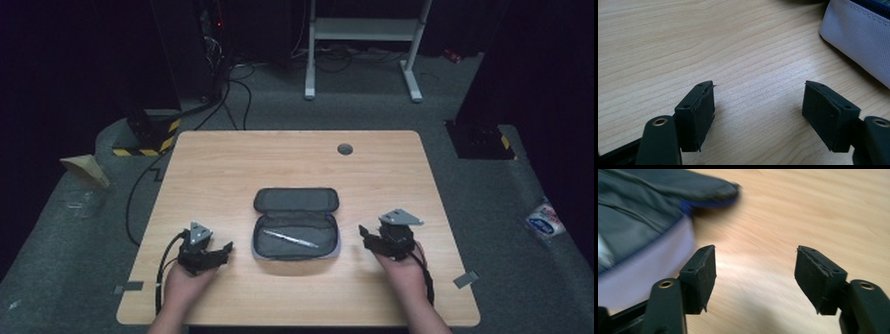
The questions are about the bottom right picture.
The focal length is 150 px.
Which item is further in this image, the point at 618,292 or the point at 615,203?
the point at 615,203

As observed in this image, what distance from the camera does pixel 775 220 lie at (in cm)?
20.0

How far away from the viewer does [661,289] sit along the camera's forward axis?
6.3 cm

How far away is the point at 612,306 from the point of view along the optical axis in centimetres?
11.1

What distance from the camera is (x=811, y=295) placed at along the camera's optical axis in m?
0.08

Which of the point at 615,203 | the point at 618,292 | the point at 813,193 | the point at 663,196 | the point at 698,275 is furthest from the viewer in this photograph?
the point at 813,193

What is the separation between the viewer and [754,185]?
24.6cm

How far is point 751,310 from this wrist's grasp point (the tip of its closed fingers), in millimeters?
52

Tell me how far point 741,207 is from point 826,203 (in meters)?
0.13

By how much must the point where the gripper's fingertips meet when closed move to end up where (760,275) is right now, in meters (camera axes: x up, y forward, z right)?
(-0.018, 0.042, 0.008)

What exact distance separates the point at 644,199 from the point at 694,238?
0.08 meters

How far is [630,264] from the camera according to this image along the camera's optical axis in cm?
10.5

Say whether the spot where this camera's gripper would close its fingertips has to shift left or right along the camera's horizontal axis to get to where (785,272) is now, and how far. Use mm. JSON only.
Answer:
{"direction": "right", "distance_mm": 34}

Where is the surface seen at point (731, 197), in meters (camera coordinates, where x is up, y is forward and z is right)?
(0.067, 0.186, -0.016)

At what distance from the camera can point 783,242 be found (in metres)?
0.18

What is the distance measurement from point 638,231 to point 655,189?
5.3 cm

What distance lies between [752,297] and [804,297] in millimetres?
49

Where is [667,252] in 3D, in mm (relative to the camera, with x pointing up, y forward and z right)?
(-1, 129, -66)

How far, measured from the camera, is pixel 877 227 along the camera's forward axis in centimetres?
20.0

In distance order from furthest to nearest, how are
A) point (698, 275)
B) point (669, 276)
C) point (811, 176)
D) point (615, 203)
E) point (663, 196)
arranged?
point (811, 176) → point (615, 203) → point (663, 196) → point (669, 276) → point (698, 275)

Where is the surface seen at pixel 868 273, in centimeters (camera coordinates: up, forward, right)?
(-2.4, 16.0, 13.4)

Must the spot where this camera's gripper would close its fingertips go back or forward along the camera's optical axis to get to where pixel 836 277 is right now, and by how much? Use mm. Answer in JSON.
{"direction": "back", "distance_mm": 44}

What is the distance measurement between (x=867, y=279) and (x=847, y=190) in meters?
0.17

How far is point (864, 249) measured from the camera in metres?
0.18

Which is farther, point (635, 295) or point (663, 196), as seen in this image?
point (663, 196)

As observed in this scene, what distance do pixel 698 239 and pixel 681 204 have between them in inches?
1.68
